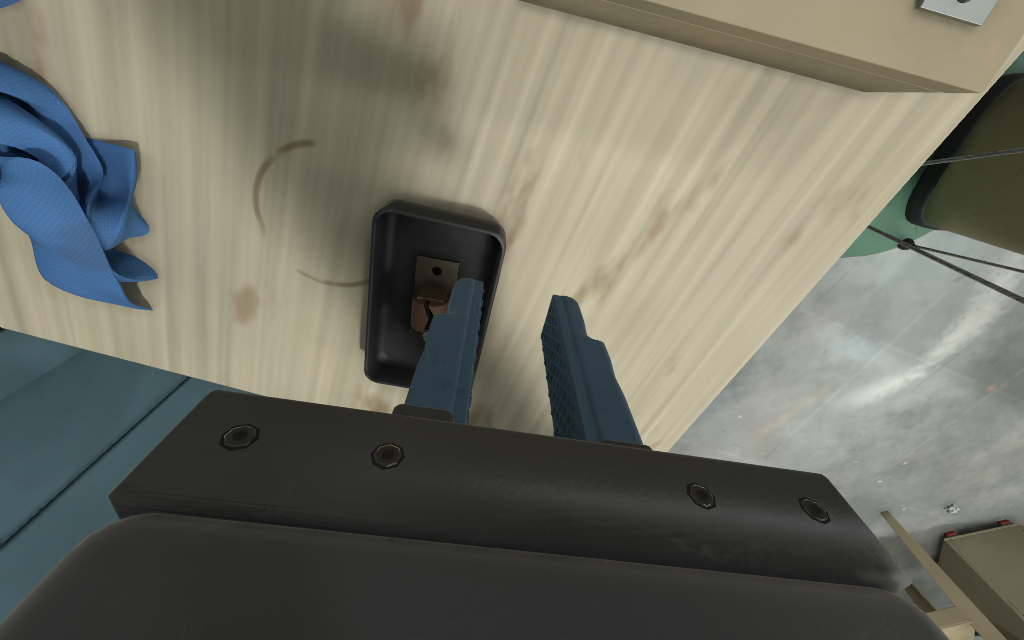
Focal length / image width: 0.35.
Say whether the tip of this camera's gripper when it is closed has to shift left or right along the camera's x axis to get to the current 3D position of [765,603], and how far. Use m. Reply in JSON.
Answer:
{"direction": "right", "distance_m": 0.032}

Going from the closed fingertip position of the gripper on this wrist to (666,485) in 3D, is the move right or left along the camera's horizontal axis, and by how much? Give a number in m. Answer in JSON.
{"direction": "right", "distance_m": 0.025}

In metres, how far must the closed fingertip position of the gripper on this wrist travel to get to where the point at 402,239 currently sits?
0.166

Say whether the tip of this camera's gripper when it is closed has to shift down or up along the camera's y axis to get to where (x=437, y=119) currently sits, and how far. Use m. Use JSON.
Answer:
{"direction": "up", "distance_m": 0.125}

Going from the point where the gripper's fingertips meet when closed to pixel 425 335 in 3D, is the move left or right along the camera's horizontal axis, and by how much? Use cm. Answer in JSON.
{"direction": "left", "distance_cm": 7.1}

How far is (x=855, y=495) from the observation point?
5.689 ft

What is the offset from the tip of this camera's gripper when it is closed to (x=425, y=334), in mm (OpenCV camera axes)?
(-70, 16, 157)

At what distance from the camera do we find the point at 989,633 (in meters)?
1.407

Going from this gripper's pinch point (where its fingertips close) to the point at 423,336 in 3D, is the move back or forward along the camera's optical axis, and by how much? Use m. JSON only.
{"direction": "forward", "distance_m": 0.158}

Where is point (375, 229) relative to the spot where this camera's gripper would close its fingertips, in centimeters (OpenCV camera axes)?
(-9.1, -5.6, 10.2)

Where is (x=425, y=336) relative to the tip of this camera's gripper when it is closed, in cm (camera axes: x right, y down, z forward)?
(-7.1, 1.8, 15.8)

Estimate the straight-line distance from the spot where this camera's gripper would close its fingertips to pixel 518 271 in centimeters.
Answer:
15.5

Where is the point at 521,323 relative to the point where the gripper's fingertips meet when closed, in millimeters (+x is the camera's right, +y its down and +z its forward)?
(8, 7, 175)

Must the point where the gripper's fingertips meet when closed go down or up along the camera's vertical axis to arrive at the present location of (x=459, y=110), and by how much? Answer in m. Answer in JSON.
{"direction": "up", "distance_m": 0.130}

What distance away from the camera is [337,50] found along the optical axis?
9.00 inches

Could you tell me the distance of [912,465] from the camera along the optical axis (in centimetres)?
163.3

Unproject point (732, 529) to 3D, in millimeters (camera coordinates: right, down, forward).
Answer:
(34, 32, 58)
